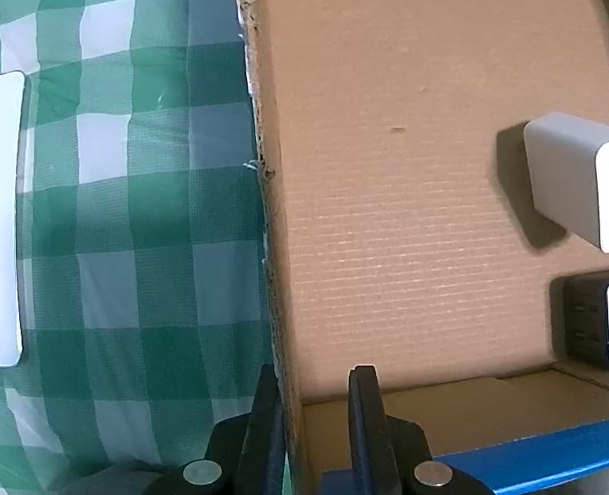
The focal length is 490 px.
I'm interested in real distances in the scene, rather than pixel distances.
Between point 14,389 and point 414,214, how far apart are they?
222 mm

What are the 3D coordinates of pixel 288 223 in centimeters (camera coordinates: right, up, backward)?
(-0.7, 1.1, -21.7)

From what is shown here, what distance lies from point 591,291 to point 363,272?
0.347 ft

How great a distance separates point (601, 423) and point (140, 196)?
210 millimetres

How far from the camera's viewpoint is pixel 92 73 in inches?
8.88

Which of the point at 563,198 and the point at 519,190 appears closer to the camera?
the point at 563,198

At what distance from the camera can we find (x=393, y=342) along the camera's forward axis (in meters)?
0.215

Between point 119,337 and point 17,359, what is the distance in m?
0.062

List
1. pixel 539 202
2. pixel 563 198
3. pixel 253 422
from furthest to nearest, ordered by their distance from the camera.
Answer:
pixel 539 202
pixel 563 198
pixel 253 422

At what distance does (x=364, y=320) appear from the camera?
21.5 centimetres

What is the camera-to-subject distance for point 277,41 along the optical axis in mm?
221

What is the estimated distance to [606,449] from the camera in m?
0.107

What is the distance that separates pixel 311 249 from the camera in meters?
0.217

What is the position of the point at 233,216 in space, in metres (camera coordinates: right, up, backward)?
(-0.033, 0.014, -0.222)

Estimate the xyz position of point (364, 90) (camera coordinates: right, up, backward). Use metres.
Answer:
(0.028, 0.074, -0.221)

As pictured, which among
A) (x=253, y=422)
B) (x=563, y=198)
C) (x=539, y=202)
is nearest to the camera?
(x=253, y=422)

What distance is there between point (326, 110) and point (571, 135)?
11.0 centimetres

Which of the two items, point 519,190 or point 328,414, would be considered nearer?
point 328,414

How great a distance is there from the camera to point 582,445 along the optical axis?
0.368 feet

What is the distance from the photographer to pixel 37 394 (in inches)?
8.58

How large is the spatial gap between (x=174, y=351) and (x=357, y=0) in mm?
194

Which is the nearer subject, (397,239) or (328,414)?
(328,414)

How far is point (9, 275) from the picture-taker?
8.62 inches
